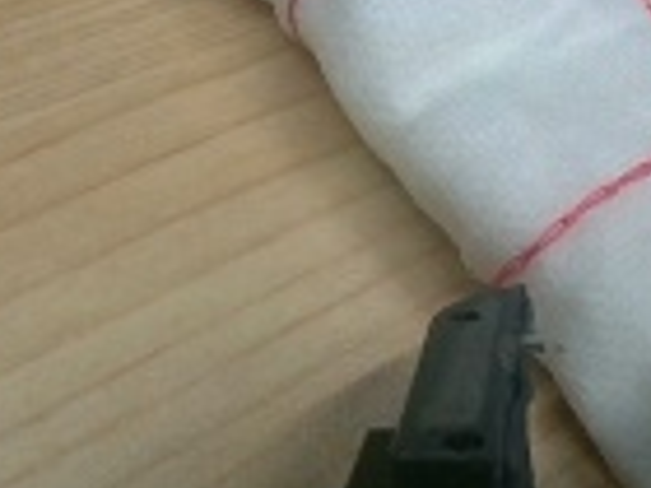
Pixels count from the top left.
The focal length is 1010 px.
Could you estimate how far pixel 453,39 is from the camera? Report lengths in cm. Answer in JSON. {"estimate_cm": 12.7}
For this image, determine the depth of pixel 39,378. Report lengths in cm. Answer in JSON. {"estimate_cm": 11.6}
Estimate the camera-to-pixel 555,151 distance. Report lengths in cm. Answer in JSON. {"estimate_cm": 12.1}
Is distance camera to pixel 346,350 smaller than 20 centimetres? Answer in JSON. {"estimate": true}
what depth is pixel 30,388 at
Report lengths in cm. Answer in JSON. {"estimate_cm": 11.5}
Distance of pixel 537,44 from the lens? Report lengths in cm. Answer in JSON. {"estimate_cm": 12.8}
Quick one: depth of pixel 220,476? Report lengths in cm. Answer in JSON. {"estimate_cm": 10.9}
